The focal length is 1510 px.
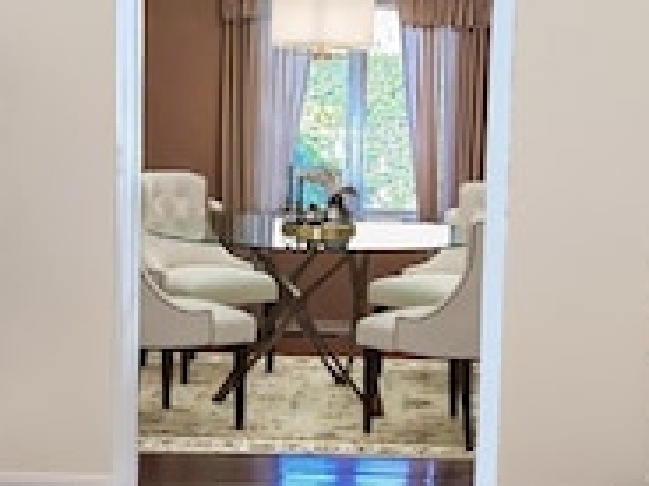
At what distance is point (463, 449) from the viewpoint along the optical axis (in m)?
6.04

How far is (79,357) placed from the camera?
16.6 ft

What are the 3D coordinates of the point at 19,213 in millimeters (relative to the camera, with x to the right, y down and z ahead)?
(-996, -98, 5014)

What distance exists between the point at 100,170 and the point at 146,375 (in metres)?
2.75

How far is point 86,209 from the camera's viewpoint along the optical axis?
4997 millimetres

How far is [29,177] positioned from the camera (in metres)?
5.00

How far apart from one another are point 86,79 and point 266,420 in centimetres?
208

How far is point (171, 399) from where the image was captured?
6.88 meters

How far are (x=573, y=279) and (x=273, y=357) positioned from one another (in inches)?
126

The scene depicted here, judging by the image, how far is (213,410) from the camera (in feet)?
22.0

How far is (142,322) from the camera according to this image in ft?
20.3

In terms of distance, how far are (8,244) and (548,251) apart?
1774 mm

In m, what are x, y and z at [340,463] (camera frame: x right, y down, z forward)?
(0.06, 0.84, 5.73)

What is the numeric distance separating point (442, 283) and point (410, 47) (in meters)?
1.75

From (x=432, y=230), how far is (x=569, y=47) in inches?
95.8

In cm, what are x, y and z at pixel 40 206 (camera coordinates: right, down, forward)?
(-93, -12, 501)

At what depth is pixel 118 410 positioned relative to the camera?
507 centimetres

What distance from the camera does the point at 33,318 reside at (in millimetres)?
5053
